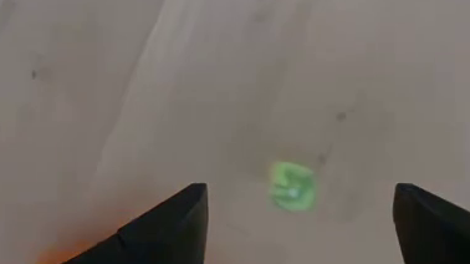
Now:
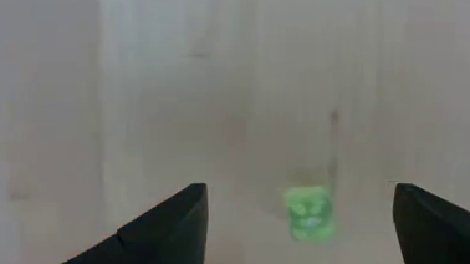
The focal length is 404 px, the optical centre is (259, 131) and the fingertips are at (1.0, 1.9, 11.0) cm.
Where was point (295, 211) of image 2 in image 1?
[278, 182]
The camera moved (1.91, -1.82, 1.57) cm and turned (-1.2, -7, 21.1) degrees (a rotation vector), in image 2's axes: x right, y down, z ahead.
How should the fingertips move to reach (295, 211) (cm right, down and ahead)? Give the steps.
In image 1: (278, 182)
Lens distortion: small
With the camera's turn undone = (278, 182) rotated by (1.2, 7, -21.1) degrees = (343, 155)
Disparity in y = 155 − 211 = -56 px
Pixels from centre = 155 − 131 = 24 px
Depth = (focal length × move down − pixels from centre × move ahead) ÷ disparity = (404 × (-1.82) − 24 × 1.57) ÷ (-56) = (-735.28 − 37.68) ÷ (-56) = -772.96 ÷ (-56) = 13.8 cm
Right of the camera = (x − centre x) × depth ÷ focal length = (295 − 259) × 13.8 ÷ 404 = 1.2 cm
Down from the camera = (y − centre y) × depth ÷ focal length = (211 − 131) × 13.8 ÷ 404 = 2.7 cm
From the fingertips = (right, down, depth) − fingertips = (1.2, 2.7, 13.8) − (1.0, 1.9, 11.0) = (0.2, 0.8, 2.8) cm
Between the fingers? no
